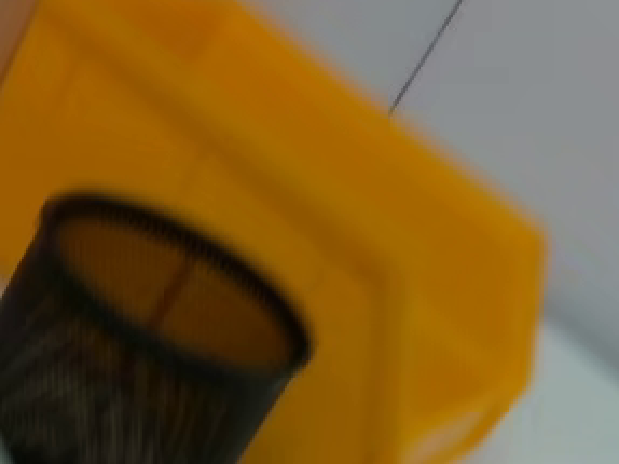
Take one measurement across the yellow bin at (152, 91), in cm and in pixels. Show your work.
Real size ≈ 23.5 cm
Opposite edges: (11, 66), (488, 429)
Apparent size = √((488 − 11)² + (429 − 66)²) = 599 px
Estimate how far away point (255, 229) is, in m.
0.448
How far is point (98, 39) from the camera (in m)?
0.458
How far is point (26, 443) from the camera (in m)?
0.342
